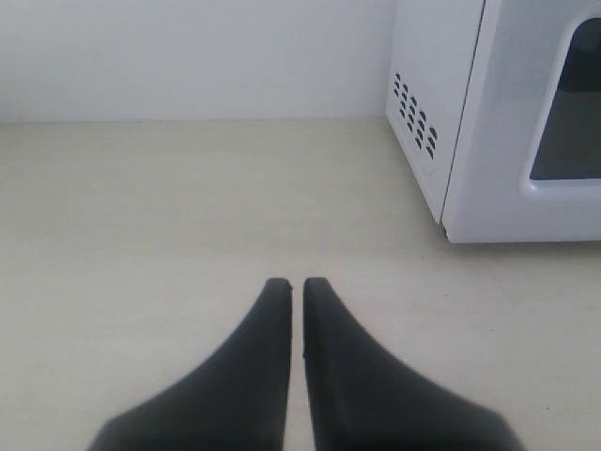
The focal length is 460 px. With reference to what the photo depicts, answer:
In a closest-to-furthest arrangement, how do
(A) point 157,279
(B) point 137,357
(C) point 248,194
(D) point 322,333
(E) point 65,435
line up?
(D) point 322,333, (E) point 65,435, (B) point 137,357, (A) point 157,279, (C) point 248,194

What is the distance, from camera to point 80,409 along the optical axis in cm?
29.7

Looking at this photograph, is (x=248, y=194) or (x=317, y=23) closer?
(x=248, y=194)

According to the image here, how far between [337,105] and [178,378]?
45.2cm

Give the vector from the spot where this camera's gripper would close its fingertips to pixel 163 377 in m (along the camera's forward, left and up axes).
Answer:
(0.195, 0.093, -0.085)

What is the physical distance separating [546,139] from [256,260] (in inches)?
9.90

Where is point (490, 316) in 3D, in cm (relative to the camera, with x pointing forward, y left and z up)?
(35.2, -14.5, -8.4)

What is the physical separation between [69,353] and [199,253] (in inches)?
5.21

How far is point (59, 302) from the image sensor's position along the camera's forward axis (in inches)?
14.86

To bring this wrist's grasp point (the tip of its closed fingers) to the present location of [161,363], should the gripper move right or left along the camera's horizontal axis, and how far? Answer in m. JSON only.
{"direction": "left", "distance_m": 0.097}

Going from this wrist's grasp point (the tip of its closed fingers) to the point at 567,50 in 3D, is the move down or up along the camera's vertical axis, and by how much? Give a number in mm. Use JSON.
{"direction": "up", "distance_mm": 133}

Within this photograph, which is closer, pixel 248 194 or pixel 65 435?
pixel 65 435

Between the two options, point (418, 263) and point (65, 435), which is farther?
point (418, 263)

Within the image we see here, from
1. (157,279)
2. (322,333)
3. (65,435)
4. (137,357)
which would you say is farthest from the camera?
(157,279)

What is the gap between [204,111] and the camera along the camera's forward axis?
2.173 ft

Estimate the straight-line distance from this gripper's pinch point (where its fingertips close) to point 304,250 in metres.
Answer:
0.31

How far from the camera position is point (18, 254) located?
431 mm

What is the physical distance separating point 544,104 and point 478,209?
0.09m

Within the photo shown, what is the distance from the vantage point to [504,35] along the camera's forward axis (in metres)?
0.30

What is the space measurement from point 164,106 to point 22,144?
19.3 cm

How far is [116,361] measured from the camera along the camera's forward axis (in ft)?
1.07

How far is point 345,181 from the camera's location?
1.733 feet

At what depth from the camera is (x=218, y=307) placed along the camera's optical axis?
1.206 ft

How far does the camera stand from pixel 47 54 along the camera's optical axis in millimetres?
618

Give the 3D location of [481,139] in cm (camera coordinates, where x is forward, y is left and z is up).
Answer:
(34.5, -13.6, 4.8)

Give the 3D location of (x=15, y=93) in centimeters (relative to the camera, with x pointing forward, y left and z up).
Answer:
(64.7, 39.2, 15.4)

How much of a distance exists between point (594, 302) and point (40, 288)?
446 millimetres
